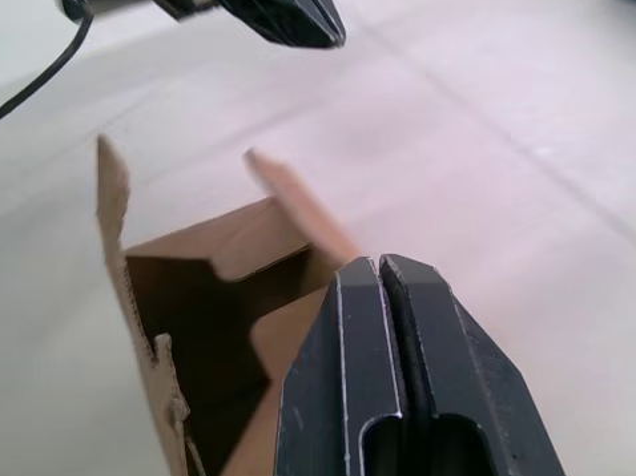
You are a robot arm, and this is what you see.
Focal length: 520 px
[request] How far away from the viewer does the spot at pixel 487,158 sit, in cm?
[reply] 31.2 cm
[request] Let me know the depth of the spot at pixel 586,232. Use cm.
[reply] 26.7 cm
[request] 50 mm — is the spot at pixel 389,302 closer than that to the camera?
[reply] no
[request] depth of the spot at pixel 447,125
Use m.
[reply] 0.337 m
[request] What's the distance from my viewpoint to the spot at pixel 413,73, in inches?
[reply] 14.9 in
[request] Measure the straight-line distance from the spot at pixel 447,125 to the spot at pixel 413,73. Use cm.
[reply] 6.4 cm
